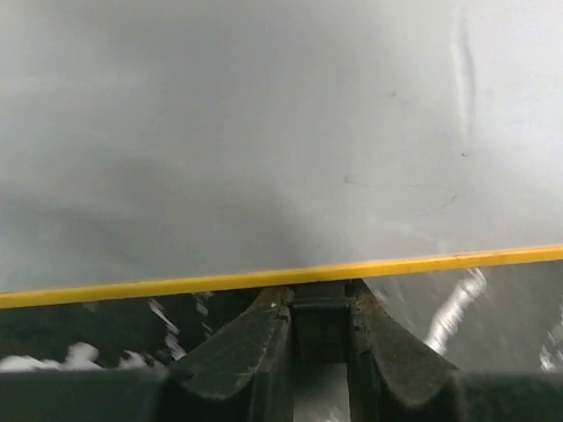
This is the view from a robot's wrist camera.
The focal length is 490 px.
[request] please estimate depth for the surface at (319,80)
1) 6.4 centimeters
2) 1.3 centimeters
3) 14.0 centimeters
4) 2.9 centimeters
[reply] 3
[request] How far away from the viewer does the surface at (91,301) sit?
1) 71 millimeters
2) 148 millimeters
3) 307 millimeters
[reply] 2
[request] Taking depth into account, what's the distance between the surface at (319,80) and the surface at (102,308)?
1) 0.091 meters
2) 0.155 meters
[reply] 1
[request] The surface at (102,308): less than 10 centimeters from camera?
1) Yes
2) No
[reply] 2
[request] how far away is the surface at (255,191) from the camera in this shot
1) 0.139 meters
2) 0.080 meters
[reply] 1
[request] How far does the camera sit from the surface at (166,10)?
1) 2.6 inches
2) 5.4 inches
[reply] 2
